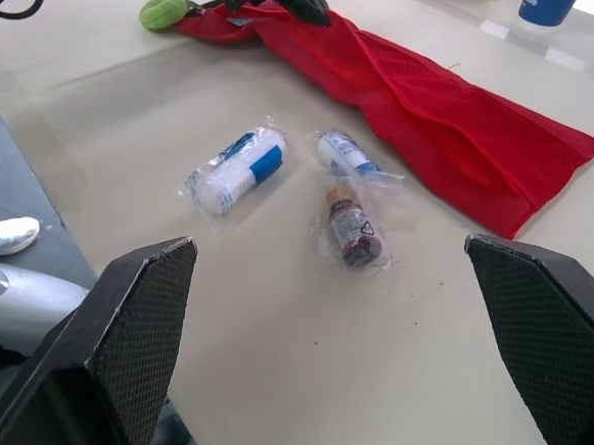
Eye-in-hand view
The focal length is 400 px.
(1) What distance is there between pixel column 278, row 358 and pixel column 540, row 311 (cm)? Return JSON.
Solution: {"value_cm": 17.6}
(2) Which one is deeper in the image, pixel column 387, row 333 or pixel column 540, row 311? Return JSON.
Solution: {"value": "pixel column 387, row 333"}
(3) What distance separates pixel column 185, row 297 from pixel column 362, row 107 (cm)? Return JSON.
Solution: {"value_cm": 32.2}
(4) Depth to pixel column 362, row 107, please. [cm] Return JSON.
Solution: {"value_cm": 37.8}
(5) Order pixel column 499, row 244 and pixel column 338, row 202 by distance to the camera: which is closest? Return JSON.
Solution: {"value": "pixel column 499, row 244"}
